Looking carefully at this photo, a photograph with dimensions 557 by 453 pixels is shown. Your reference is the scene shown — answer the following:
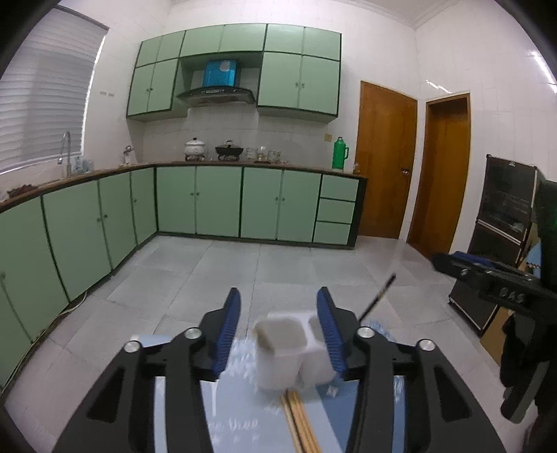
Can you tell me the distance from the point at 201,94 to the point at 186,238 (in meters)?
1.507

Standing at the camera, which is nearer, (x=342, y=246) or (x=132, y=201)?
(x=132, y=201)

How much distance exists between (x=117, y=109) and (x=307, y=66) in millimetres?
2059

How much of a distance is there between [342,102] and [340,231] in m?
1.551

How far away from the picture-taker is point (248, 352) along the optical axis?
1.197 feet

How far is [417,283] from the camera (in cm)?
159.8

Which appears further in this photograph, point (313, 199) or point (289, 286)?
point (313, 199)

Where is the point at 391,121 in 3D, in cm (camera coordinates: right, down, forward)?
(145.3, -147.8, 215.4)

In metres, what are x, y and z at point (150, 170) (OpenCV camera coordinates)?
(-1.266, -0.655, 1.781)

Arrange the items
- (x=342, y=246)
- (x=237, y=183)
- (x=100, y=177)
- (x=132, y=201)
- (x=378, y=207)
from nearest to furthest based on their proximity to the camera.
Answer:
1. (x=100, y=177)
2. (x=132, y=201)
3. (x=237, y=183)
4. (x=342, y=246)
5. (x=378, y=207)

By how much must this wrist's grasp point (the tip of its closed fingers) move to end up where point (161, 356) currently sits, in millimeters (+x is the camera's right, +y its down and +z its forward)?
(-48, 15, -63)

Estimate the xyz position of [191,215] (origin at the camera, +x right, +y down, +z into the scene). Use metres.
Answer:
(-0.882, -0.213, 2.039)

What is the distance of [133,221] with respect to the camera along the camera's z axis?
1576 mm

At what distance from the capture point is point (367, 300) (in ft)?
4.539

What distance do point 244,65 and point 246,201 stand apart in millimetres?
1638

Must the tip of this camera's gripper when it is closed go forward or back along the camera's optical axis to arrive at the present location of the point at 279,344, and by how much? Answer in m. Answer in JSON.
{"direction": "forward", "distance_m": 0.131}

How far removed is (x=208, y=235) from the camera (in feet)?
6.943

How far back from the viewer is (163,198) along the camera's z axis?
6.439ft

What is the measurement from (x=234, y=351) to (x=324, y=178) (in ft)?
5.894

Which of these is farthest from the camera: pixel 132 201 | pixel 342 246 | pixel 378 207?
pixel 378 207

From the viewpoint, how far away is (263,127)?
222.3 centimetres

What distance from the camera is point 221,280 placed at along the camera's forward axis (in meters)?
1.481

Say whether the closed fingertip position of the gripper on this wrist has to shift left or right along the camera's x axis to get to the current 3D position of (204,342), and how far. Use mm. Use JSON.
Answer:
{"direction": "left", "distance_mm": 31}

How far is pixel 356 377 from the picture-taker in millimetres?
69

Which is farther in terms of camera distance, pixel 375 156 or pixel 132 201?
pixel 375 156

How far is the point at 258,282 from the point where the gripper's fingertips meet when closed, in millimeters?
1420

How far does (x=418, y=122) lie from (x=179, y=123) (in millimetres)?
3120
